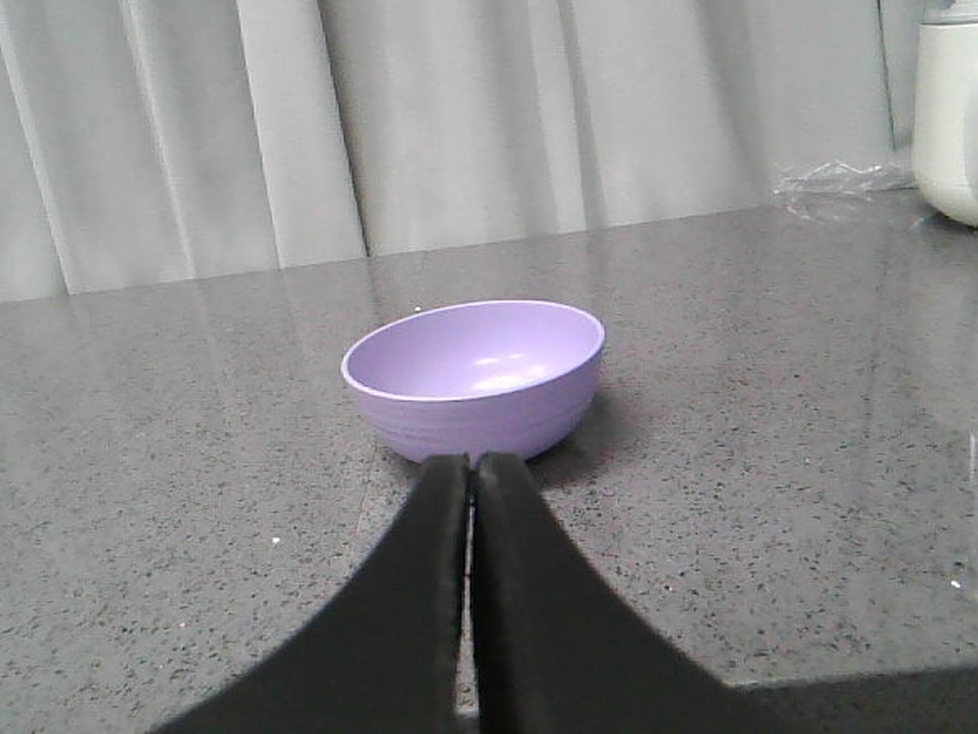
tool tip to the lavender bowl at pixel column 477, row 377:
34.7 centimeters
